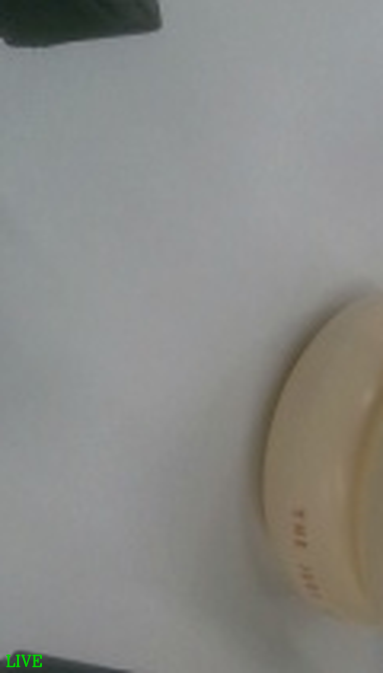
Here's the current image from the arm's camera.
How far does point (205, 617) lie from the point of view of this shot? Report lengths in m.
About 0.205m from the camera.
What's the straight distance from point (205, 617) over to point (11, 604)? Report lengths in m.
approx 0.066m
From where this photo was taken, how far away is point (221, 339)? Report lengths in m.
The depth is 0.191m.
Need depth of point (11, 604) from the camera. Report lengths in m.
Estimated at 0.160m.
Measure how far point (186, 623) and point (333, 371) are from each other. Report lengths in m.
Looks like 0.081m.
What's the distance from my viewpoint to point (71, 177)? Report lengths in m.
Roughly 0.151m.
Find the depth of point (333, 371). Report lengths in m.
Point (333, 371) sits about 0.192m away.
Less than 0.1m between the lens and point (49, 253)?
No
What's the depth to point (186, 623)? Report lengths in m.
Somewhere near 0.200m.
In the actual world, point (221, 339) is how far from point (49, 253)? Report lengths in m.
approx 0.059m
